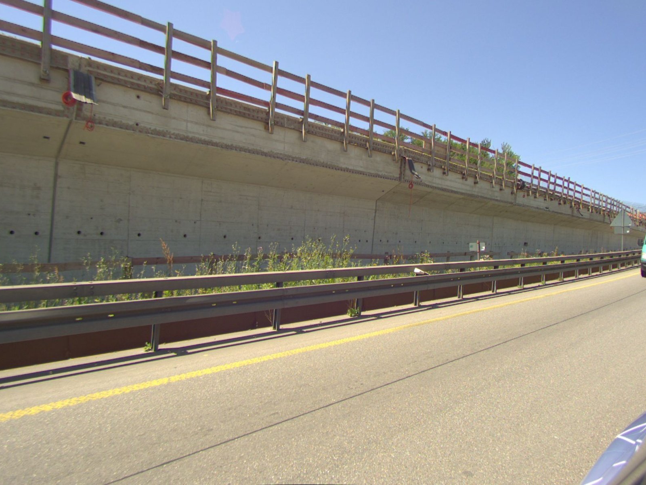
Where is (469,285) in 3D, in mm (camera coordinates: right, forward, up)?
(4504, 12523, -1268)

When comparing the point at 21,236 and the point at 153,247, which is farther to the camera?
the point at 153,247

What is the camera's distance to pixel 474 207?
758 inches

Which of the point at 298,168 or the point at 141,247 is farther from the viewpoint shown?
the point at 298,168

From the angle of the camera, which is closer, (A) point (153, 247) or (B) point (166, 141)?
(B) point (166, 141)

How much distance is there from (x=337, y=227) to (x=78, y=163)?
7795 millimetres

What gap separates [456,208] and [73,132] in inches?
614

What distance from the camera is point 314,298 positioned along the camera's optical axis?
668 centimetres

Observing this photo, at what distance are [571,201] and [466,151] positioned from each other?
47.0 ft

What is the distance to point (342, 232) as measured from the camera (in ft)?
44.7

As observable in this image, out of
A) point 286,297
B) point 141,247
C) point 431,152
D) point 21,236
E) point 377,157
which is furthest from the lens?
point 431,152

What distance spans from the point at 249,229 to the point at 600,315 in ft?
27.3

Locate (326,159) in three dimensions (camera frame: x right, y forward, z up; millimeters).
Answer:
(89, 11544, 2290)

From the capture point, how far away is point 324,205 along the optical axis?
13.0 m

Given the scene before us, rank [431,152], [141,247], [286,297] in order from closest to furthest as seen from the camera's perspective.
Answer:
[286,297]
[141,247]
[431,152]

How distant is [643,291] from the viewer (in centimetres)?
1241

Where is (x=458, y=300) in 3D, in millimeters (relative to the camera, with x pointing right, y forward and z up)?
(3394, 10189, -1382)

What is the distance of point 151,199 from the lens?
9203 millimetres

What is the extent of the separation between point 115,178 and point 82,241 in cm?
147

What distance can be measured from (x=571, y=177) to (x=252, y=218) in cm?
2388

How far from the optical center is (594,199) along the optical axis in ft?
101

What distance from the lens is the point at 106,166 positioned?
8.50m

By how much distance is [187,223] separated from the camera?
985cm
